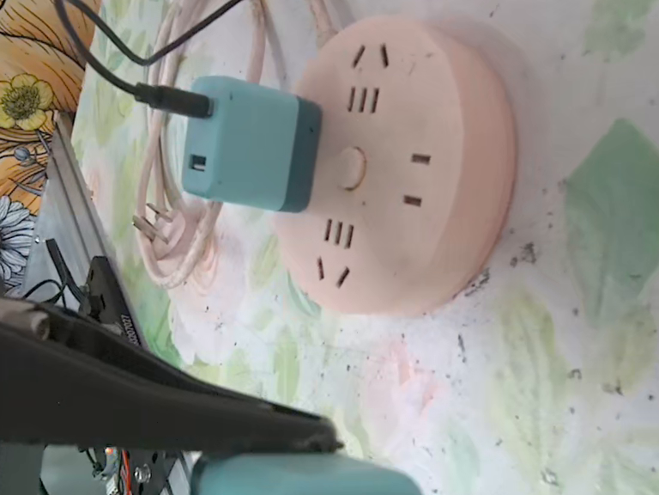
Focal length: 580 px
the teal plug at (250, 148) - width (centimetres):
5
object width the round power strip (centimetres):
7
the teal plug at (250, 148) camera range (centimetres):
21
